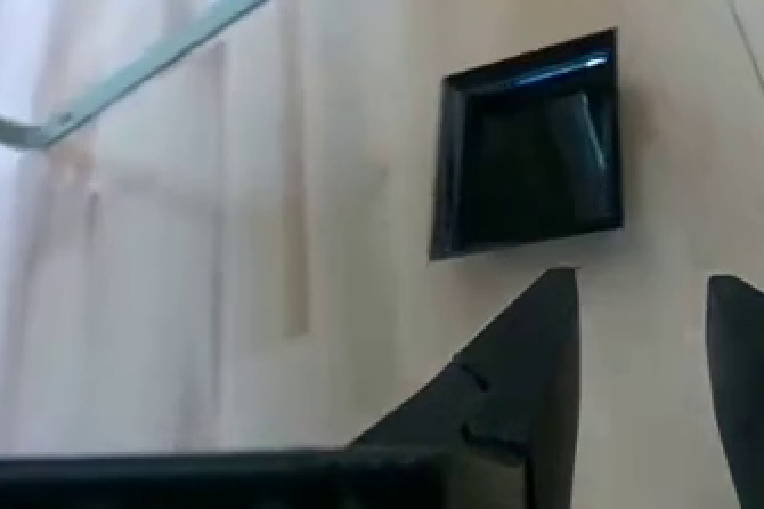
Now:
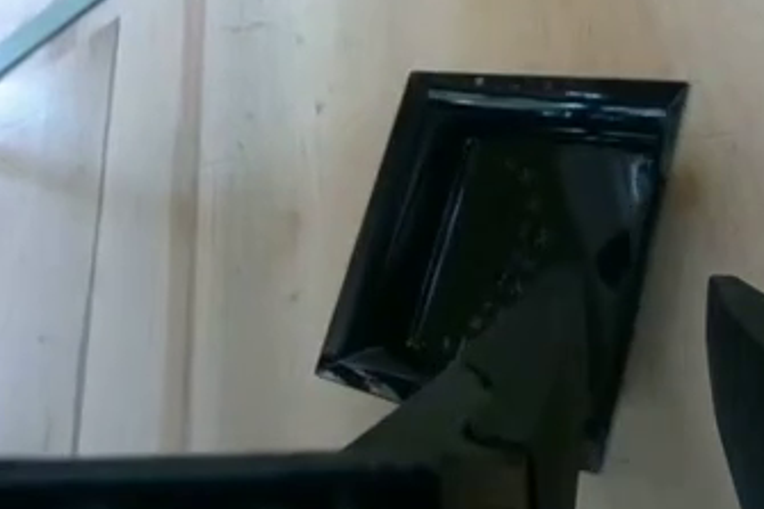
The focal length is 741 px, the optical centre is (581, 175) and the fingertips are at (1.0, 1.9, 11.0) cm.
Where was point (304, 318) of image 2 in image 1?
[397, 239]
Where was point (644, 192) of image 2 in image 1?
[607, 123]
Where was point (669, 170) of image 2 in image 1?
[618, 102]
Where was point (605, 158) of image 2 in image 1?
[574, 102]
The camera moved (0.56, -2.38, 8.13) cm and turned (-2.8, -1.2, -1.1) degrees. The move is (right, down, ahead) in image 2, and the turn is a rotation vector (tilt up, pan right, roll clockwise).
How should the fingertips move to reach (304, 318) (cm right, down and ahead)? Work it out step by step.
In image 1: (397, 239)
Lens distortion: small
Corrected for the turn = (397, 239) rotated by (2.8, 1.2, 1.1) degrees = (413, 199)
Disparity in y = 199 - 318 = -119 px
Pixels from centre = 199 - 175 = 24 px
Depth = (focal length · move down - pixels from centre · move ahead) / disparity = (741 · (-2.38) - 24 · 8.13) / (-119) = (-1763.58 - 195.12) / (-119) = -1958.7 / (-119) = 16.5 cm
Right of the camera = (x - centre x) · depth / focal length = (304 - 581) · 16.5 / 741 = -6.2 cm
Down from the camera = (y - centre y) · depth / focal length = (318 - 175) · 16.5 / 741 = 3.2 cm
Offset = (right, down, depth) - fingertips = (-6.2, 3.2, 16.5) - (1.0, 1.9, 11.0) = (-7.2, 1.3, 5.5) cm
If I closed now, would that point be between the fingertips? no
